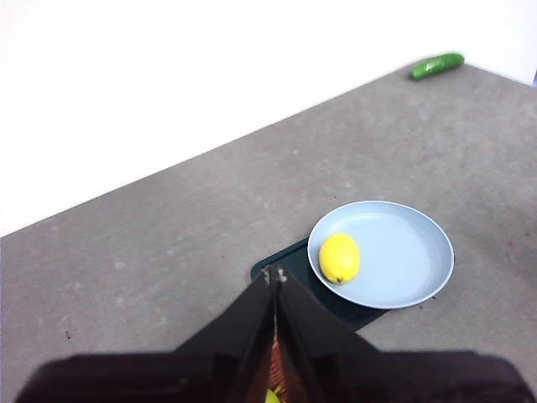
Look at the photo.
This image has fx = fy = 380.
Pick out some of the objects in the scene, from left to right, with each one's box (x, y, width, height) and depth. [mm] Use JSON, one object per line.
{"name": "black tray", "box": [250, 238, 137, 93], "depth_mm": 588}
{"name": "light blue plate", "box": [308, 201, 146, 108], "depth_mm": 568}
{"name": "yellow-green fruit", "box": [319, 233, 41, 51], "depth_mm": 521}
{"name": "green cucumber", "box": [410, 53, 54, 27], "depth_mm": 956}

